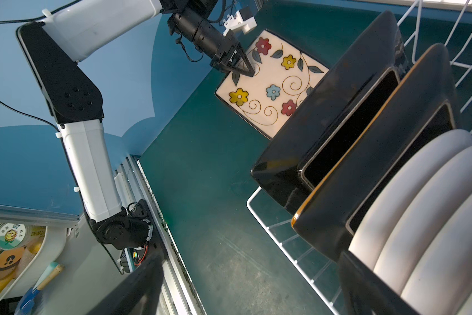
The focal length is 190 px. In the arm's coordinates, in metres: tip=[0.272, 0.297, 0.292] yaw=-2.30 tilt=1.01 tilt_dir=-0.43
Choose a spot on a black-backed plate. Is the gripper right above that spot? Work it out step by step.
Black-backed plate: at (419, 113)
Spot straight below the gripper: (315, 256)
Gap right in the image ≈ 0.126 m
Gap up in the image ≈ 0.101 m
Image right, in the arm's axes = (cos(yaw), sin(yaw)) = (cos(-2.30), sin(-2.30)) = (-0.666, -0.746)
Image up, in the arm's axes = (-sin(yaw), cos(yaw)) = (0.746, -0.666)
Move = gap right × image right + gap up × image up = 0.126 × (-0.666, -0.746) + 0.101 × (0.746, -0.666) = (-0.009, -0.161) m
Goal = tip + move = (0.272, 0.297) + (-0.009, -0.161) = (0.263, 0.136) m
Distance to move = √((-0.009)² + (-0.161)²) = 0.161 m
Lined up (within 0.02 m)? 0.161 ≥ 0.02, so no
